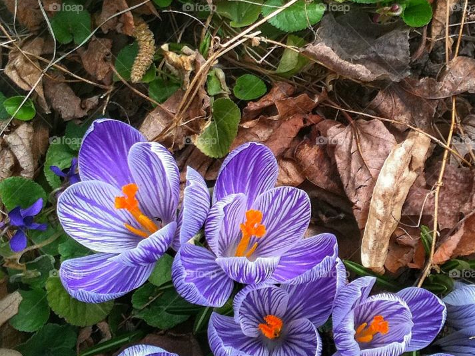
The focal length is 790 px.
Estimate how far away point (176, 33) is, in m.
0.332
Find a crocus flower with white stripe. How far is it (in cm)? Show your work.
Pixel: (118, 211)
Endpoints: (100, 302), (132, 128)
Span in pixels = √((132 - 100)² + (302 - 128)²) = 177 px
True span ≈ 6.1 cm
Depth = focal length · true span / span in pixels = 790 · 6.1 / 177 = 27.2 cm
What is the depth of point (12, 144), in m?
0.318
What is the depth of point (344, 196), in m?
0.324
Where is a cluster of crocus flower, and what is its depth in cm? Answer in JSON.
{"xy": [288, 337], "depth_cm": 27.5}
